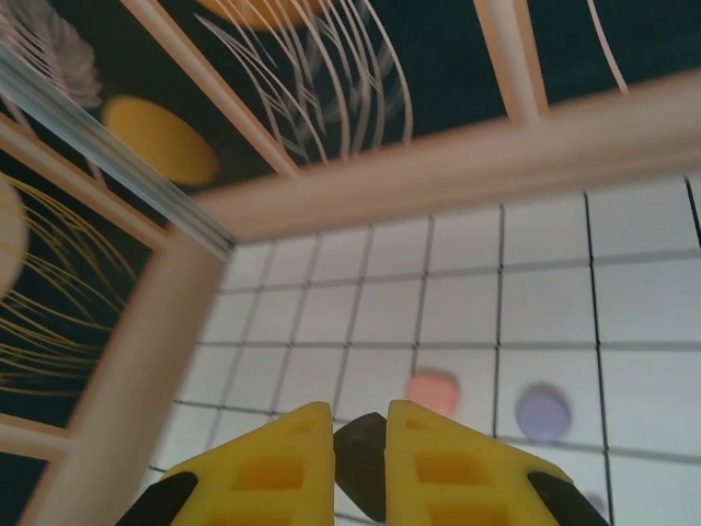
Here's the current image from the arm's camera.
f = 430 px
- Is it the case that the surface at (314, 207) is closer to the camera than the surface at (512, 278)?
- nope
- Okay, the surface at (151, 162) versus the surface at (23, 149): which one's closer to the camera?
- the surface at (23, 149)
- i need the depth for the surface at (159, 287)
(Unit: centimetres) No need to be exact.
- 77 cm
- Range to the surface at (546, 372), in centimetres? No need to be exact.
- 45 cm
